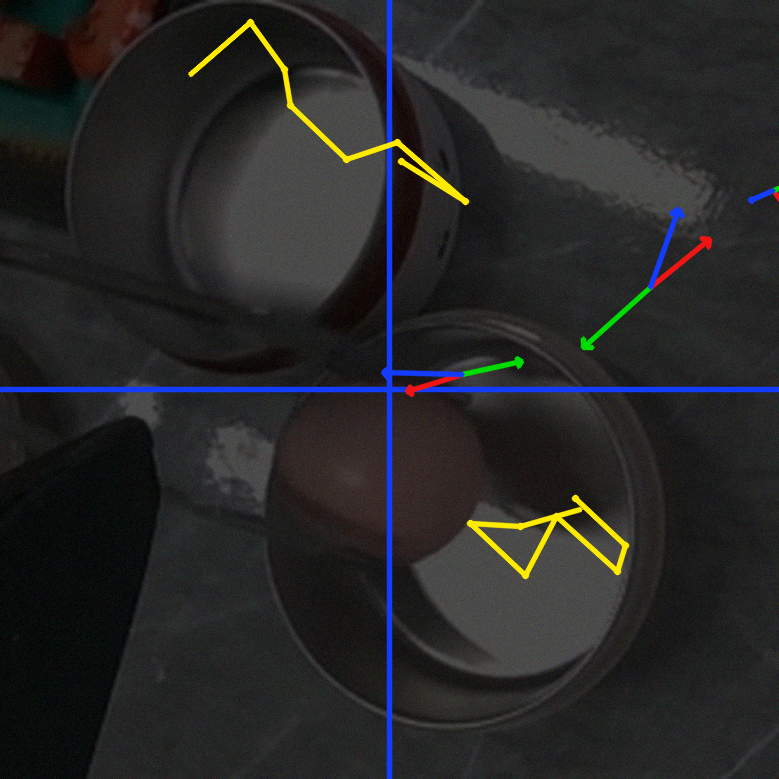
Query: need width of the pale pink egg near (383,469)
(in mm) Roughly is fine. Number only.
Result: 51
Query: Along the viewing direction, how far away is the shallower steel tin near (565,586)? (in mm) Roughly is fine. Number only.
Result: 363
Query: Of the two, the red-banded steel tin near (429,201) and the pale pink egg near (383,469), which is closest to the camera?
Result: pale pink egg
